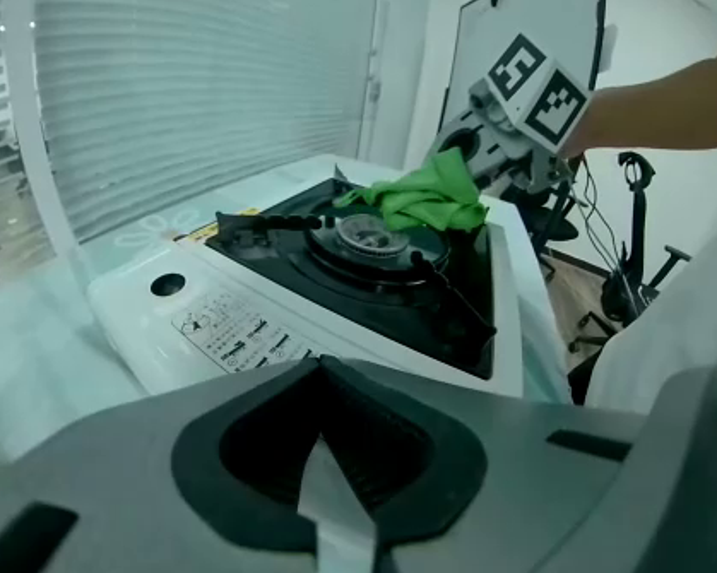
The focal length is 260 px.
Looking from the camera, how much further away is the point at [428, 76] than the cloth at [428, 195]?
121.1 cm

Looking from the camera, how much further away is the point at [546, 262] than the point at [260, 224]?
181.4 cm

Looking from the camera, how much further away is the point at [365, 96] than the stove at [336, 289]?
74.2 cm

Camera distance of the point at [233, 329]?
12.5 cm

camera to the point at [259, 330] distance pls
12.8 cm

